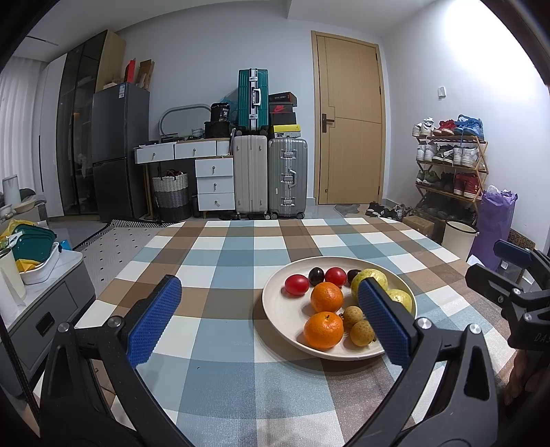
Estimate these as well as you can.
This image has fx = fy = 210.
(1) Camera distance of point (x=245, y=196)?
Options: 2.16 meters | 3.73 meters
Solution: 2.16 meters
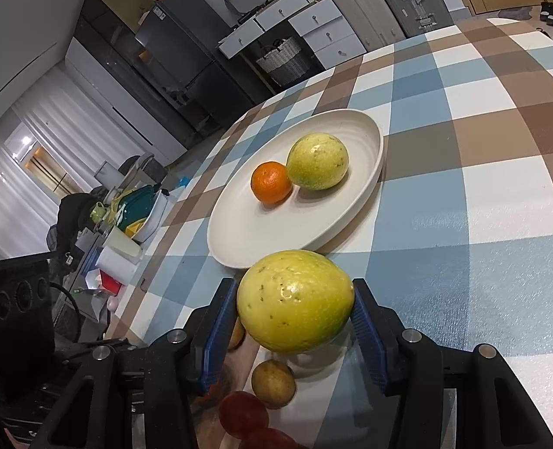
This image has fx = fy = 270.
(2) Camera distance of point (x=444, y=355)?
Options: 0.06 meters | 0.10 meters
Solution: 0.06 meters
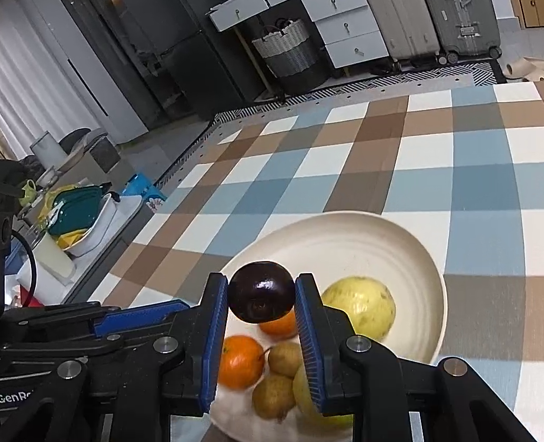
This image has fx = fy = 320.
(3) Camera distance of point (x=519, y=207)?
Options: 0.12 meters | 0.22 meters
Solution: 0.22 meters
